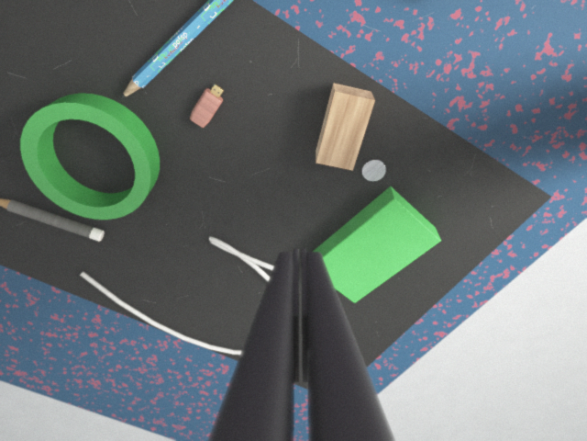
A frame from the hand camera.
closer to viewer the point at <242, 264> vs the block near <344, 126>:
the block near <344, 126>
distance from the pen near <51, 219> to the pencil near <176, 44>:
20.1 centimetres
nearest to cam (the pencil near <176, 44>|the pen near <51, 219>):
the pencil
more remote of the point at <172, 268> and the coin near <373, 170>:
the point at <172, 268>
